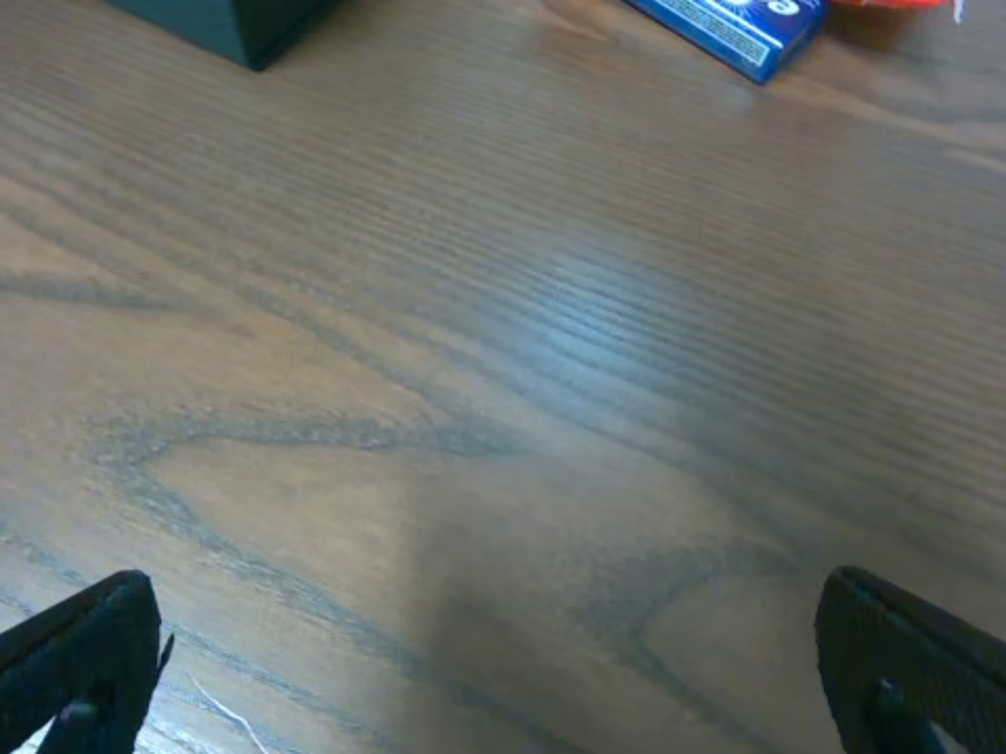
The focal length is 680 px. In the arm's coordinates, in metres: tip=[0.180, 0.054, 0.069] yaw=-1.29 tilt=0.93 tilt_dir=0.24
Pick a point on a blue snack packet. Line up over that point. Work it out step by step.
Blue snack packet: pixel (751, 32)
Spot straight below the gripper: (458, 674)
Offset right in the image ≈ 0.105 m
Offset up in the image ≈ 0.223 m
Image right, in the arm's axes = (cos(yaw), sin(yaw)) = (cos(-1.29), sin(-1.29)) = (0.277, -0.961)
Image up, in the arm's axes = (-sin(yaw), cos(yaw)) = (0.961, 0.277)
Move = offset right × image right + offset up × image up = 0.105 × (0.277, -0.961) + 0.223 × (0.961, 0.277) = (0.243, -0.039) m
New position = tip + move = (0.180, 0.054) + (0.243, -0.039) = (0.423, 0.015) m
Length of the move = √(0.243² + (-0.039)²) = 0.246 m
Lined up before the move (within 0.02 m)? 0.246 ≥ 0.02, so no
